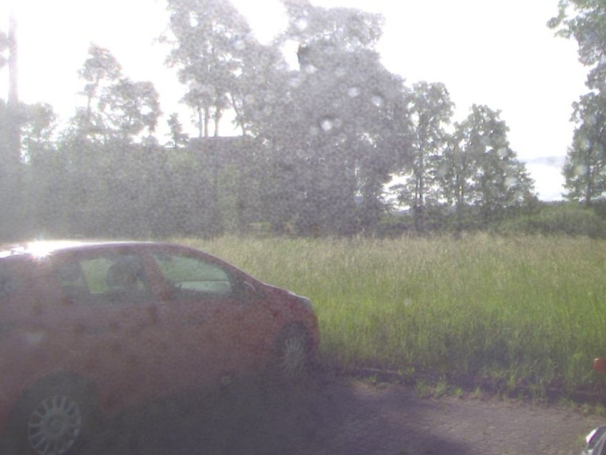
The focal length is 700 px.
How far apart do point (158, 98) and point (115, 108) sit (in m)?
5.66

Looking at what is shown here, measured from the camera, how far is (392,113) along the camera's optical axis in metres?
56.8

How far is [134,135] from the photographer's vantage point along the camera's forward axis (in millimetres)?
74980

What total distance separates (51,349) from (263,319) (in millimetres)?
2086

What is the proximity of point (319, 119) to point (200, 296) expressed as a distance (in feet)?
198

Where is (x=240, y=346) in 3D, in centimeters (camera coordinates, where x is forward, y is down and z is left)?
(624, 100, 54)

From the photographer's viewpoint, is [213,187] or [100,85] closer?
[213,187]

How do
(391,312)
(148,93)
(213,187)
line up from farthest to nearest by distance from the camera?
1. (148,93)
2. (213,187)
3. (391,312)

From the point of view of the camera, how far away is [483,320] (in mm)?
7240

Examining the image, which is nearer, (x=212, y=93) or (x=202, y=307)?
(x=202, y=307)

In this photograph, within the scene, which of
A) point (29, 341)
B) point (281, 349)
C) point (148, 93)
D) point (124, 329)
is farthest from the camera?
point (148, 93)

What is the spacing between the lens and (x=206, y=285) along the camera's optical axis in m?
6.63

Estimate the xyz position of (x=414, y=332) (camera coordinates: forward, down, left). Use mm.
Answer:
(7400, 1085, -1200)

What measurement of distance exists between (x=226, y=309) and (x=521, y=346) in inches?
114

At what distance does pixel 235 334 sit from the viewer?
6196 millimetres

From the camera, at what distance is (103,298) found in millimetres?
5873

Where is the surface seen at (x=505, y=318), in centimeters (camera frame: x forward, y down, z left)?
(711, 92, -212)

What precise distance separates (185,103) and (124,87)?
2246 centimetres

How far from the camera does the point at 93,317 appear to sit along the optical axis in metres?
5.13

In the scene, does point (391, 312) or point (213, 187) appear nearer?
point (391, 312)

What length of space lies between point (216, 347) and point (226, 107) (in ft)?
156

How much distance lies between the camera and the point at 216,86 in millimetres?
50193

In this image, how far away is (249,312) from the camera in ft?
20.9
